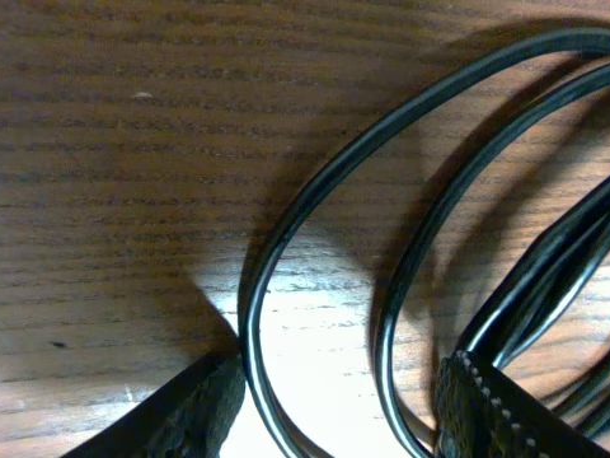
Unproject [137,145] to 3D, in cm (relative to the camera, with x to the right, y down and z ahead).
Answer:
(-2.9, -1.5, 7.6)

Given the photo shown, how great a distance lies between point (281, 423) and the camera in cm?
10.5

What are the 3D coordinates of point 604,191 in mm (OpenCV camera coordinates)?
(67, -8, 86)

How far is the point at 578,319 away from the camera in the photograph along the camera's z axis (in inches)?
4.73

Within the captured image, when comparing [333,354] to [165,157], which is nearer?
[165,157]

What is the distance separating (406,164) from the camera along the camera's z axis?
88 millimetres

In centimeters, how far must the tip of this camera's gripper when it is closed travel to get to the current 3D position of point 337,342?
0.9

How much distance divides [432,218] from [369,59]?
0.123ft

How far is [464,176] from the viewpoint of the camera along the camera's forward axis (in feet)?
0.295

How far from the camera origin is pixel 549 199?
0.100 meters

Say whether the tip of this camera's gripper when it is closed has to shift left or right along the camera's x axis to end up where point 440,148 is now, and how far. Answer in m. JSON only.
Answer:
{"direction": "right", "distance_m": 0.022}

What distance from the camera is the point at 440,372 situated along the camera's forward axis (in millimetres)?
112

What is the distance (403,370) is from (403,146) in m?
0.062

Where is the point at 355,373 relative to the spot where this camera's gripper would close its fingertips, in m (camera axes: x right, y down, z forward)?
(0.006, 0.004, 0.012)

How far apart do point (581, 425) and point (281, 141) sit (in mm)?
147

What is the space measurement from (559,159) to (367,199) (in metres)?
0.051

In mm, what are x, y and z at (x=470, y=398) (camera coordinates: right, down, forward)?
(34, 35, 81)

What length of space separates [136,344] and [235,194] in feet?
0.128

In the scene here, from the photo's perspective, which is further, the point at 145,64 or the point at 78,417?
the point at 78,417

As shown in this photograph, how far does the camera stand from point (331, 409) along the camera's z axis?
0.361 feet

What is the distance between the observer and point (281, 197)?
0.085 meters

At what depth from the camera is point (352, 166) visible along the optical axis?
0.272 ft

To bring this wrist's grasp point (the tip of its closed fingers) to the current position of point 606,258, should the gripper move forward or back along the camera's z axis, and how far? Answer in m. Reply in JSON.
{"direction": "forward", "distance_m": 0.018}

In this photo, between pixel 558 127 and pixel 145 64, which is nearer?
pixel 145 64
